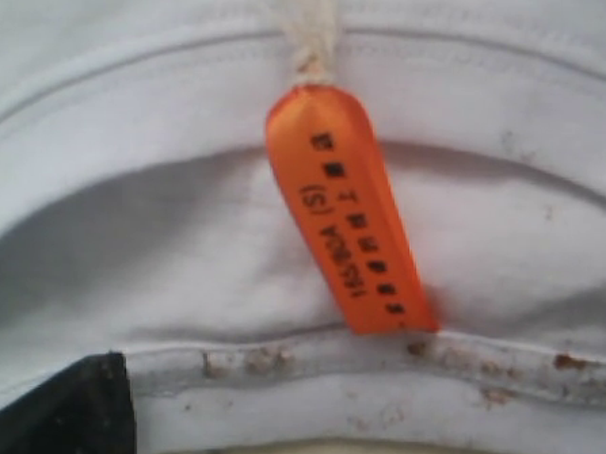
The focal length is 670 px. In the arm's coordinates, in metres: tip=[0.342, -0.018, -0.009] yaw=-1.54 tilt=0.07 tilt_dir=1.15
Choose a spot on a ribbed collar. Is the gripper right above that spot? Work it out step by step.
Ribbed collar: pixel (401, 392)
Going straight down, the gripper lands at: (396, 372)
Gap right in the image ≈ 0.001 m
Gap up in the image ≈ -0.005 m
Image right, in the arm's axes = (cos(yaw), sin(yaw)) = (cos(-1.54), sin(-1.54)) = (0.031, -1.000)
Image up, in the arm's axes = (-sin(yaw), cos(yaw)) = (1.000, 0.031)
Move = gap right · image right + gap up · image up = 0.001 · (0.031, -1.000) + (-0.005) · (1.000, 0.031) = (-0.005, -0.001) m
Goal = tip + move = (0.342, -0.018) + (-0.005, -0.001) = (0.337, -0.019) m
Length of the move = √((-0.005)² + (-0.001)²) = 0.005 m
Lined up (within 0.02 m)? 0.005 < 0.02, so yes
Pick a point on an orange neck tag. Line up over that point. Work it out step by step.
Orange neck tag: pixel (349, 214)
Going straight down, the gripper lands at: (396, 372)
Gap right in the image ≈ -0.007 m
Gap up in the image ≈ 0.036 m
Image right, in the arm's axes = (cos(yaw), sin(yaw)) = (cos(-1.54), sin(-1.54)) = (0.031, -1.000)
Image up, in the arm's axes = (-sin(yaw), cos(yaw)) = (1.000, 0.031)
Move = gap right · image right + gap up · image up = -0.007 · (0.031, -1.000) + 0.036 · (1.000, 0.031) = (0.036, 0.008) m
Goal = tip + move = (0.342, -0.018) + (0.036, 0.008) = (0.378, -0.010) m
Length of the move = √(0.036² + 0.008²) = 0.037 m
Lined up before moving (within 0.02 m)? 0.037 ≥ 0.02, so no
